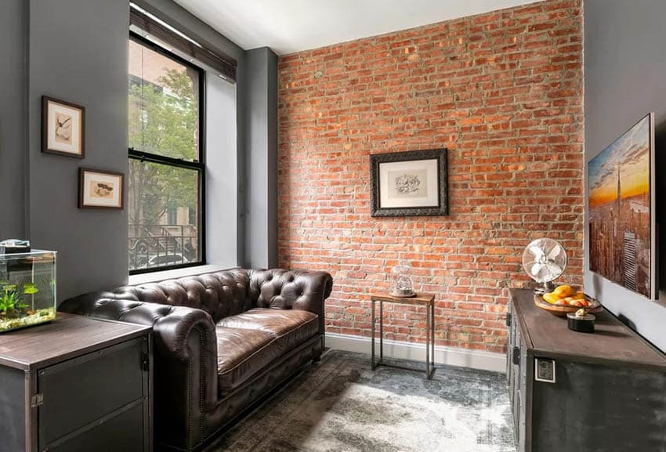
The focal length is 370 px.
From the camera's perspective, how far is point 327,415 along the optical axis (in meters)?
2.42

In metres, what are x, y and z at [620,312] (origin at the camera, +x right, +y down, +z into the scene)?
(1.53, 0.46, 1.99)

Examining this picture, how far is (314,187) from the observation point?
385 cm

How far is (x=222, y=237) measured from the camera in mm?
3822

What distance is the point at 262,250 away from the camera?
3859 mm

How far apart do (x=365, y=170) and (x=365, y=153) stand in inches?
6.6

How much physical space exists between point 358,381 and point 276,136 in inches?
101

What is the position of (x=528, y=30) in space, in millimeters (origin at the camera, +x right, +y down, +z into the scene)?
(1600, -1596, 3062)

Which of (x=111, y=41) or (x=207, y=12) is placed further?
(x=207, y=12)

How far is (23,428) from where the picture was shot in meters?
1.36

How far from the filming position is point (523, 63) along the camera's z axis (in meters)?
3.09

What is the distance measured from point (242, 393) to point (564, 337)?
1753 millimetres

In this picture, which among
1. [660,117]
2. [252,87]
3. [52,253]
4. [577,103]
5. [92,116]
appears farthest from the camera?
[252,87]

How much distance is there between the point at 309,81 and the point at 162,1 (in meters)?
1.46

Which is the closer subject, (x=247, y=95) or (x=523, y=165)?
(x=523, y=165)

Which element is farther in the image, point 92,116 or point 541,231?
point 541,231

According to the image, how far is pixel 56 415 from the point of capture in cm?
143

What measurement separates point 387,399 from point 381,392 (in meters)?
0.12

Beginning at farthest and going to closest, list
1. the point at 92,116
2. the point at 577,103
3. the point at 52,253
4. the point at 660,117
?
the point at 577,103
the point at 92,116
the point at 52,253
the point at 660,117

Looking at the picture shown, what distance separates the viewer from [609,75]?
225 cm

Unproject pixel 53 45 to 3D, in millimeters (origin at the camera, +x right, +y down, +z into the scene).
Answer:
(-1638, -1057, 2195)

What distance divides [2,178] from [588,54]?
3851 mm

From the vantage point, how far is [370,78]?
142 inches
